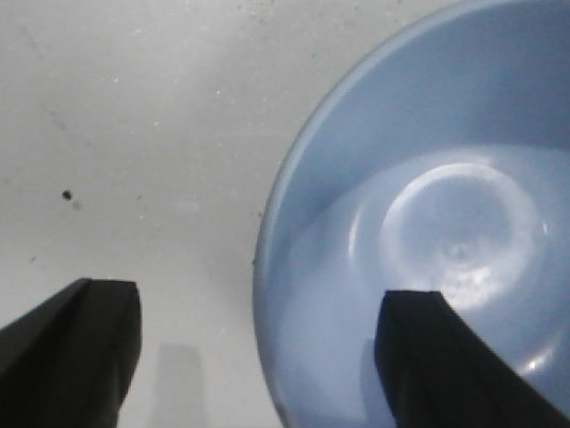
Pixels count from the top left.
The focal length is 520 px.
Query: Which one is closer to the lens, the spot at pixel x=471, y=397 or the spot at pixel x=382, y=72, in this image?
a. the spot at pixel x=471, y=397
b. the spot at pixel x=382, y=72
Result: a. the spot at pixel x=471, y=397
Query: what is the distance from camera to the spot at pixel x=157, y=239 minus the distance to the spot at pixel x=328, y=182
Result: 2.4 cm
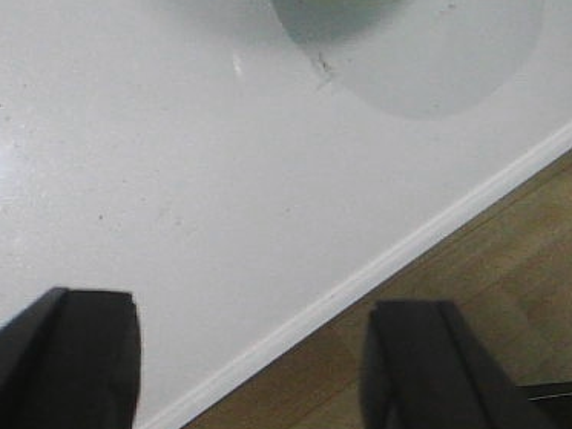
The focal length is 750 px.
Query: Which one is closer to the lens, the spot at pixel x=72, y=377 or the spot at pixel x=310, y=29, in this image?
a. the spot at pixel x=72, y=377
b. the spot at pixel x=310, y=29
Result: a. the spot at pixel x=72, y=377
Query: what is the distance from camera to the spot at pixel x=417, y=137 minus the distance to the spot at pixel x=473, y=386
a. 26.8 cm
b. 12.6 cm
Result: a. 26.8 cm
